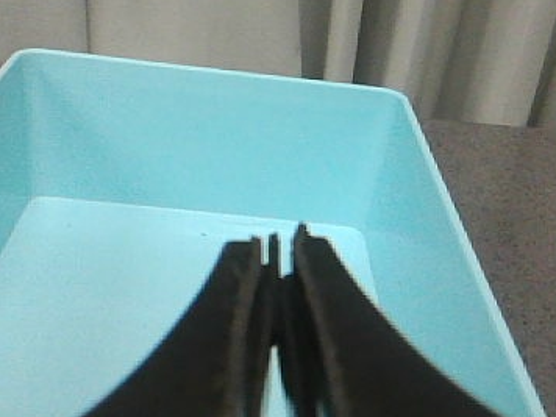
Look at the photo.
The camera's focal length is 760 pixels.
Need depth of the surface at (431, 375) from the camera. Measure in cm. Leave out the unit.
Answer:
8.2
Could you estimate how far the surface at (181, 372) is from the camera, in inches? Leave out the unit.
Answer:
3.2
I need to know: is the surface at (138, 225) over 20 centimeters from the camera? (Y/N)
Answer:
Y
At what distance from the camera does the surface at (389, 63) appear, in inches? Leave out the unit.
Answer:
27.7
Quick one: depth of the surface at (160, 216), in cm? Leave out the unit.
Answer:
50.5
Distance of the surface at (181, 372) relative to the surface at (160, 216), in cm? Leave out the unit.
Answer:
43.0
